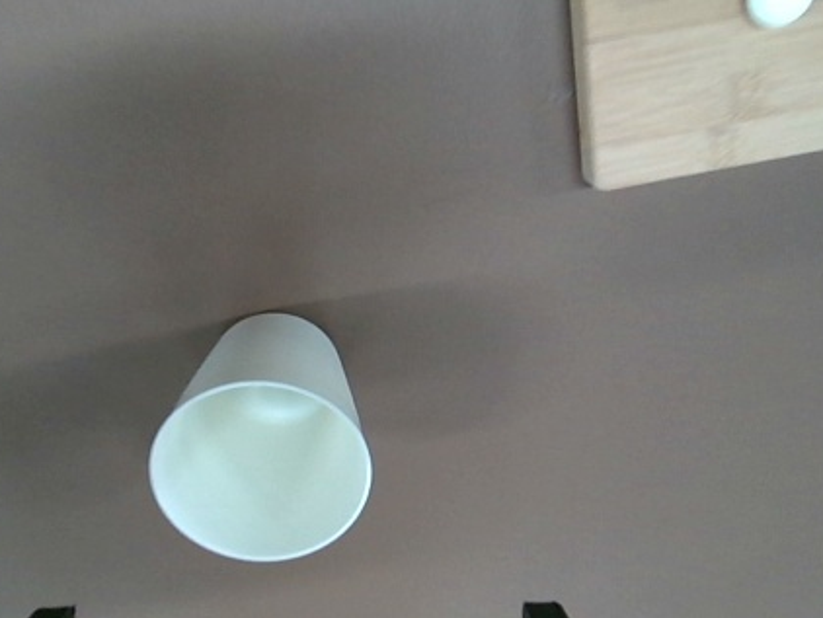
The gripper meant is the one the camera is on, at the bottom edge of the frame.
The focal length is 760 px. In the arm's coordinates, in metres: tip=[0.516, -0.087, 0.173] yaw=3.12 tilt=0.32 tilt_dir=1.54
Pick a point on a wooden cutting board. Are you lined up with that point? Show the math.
Wooden cutting board: at (689, 90)
Spot straight below the gripper: (316, 383)
Offset right in the picture ≈ 0.135 m
Offset up in the picture ≈ 0.091 m
Picture right, in the arm's axes = (cos(yaw), sin(yaw)) = (cos(3.12), sin(3.12)) = (-1.000, 0.022)
Picture up, in the arm's axes = (-sin(yaw), cos(yaw)) = (-0.022, -1.000)
Move = offset right · picture right + offset up · picture up = 0.135 · (-1.000, 0.022) + 0.091 · (-0.022, -1.000) = (-0.137, -0.088) m
New position = tip + move = (0.516, -0.087) + (-0.137, -0.088) = (0.379, -0.175) m
Distance to move = √((-0.137)² + (-0.088)²) = 0.163 m
Lined up (within 0.02 m)? 0.163 ≥ 0.02, so no
